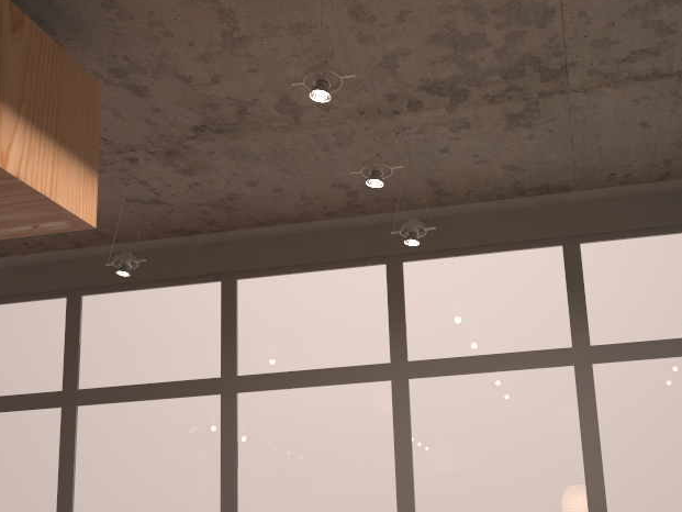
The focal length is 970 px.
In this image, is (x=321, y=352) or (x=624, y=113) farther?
(x=321, y=352)

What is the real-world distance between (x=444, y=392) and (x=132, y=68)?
2460 mm

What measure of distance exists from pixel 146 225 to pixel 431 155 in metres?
1.88

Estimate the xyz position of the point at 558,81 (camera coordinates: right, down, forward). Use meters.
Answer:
(0.95, -0.76, 4.23)

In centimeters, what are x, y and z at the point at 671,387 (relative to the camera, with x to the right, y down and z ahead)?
(176, 70, 505)

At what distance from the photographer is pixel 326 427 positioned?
18.0ft

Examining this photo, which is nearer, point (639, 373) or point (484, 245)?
point (639, 373)

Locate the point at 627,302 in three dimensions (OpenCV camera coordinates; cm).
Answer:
(157, 26, 524)

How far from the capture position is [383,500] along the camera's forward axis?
527 cm

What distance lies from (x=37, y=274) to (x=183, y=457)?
1547 mm

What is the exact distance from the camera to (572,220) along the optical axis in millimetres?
5403

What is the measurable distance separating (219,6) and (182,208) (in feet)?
6.98

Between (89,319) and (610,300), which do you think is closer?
(610,300)

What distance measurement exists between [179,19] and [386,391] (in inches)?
100

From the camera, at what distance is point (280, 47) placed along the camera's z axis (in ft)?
12.8

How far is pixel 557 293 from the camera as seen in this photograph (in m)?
5.35

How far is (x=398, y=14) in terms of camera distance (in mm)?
3699

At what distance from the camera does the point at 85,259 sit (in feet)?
20.1

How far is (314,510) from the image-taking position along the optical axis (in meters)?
5.35

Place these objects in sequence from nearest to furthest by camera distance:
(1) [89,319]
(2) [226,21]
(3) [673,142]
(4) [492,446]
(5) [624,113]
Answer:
1. (2) [226,21]
2. (5) [624,113]
3. (3) [673,142]
4. (4) [492,446]
5. (1) [89,319]

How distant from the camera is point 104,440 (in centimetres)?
580

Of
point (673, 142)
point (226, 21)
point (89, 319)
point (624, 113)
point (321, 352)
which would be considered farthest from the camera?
point (89, 319)

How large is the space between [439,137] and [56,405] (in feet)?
9.55
